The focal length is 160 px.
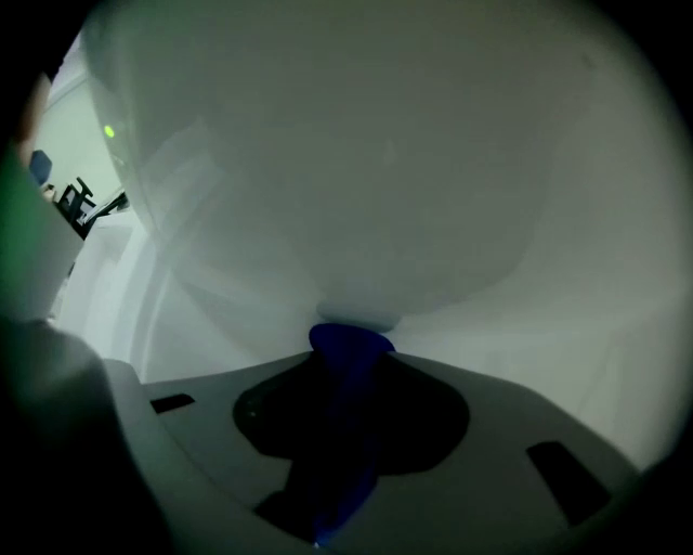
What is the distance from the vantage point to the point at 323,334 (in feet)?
0.34

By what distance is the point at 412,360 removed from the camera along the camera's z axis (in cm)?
8.5

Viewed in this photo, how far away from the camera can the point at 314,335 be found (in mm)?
105

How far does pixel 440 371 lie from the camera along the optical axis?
0.219ft

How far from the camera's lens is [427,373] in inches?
2.61

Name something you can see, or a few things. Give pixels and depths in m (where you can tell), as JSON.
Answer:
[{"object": "white inner wall", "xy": [412, 195]}, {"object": "cloth", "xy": [350, 357], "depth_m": 0.099}]
